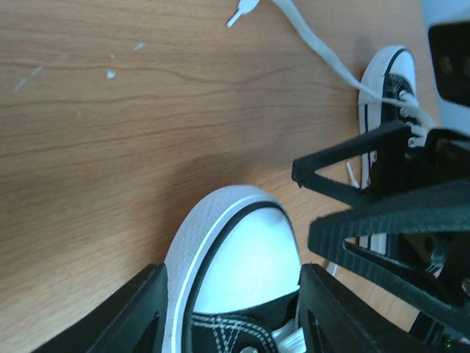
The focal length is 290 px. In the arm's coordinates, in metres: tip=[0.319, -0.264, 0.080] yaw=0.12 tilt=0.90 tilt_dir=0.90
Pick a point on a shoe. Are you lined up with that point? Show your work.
Shoe: at (232, 261)
Spot straight below the gripper: (177, 268)
Gap right in the image ≈ 0.023 m
Gap up in the image ≈ 0.002 m
Image right, in the arm's axes = (cos(yaw), sin(yaw)) = (cos(0.12), sin(0.12)) = (0.993, 0.120)
Image up, in the arm's axes = (-sin(yaw), cos(yaw)) = (-0.120, 0.993)
Move = gap right × image right + gap up × image up = 0.023 × (0.993, 0.120) + 0.002 × (-0.120, 0.993) = (0.023, 0.005) m
Target = tip + move = (0.319, -0.264) + (0.023, 0.005) = (0.342, -0.259) m
Distance to move = √(0.023² + 0.005²) = 0.024 m
Lined up (within 0.02 m)? 0.024 ≥ 0.02, so no
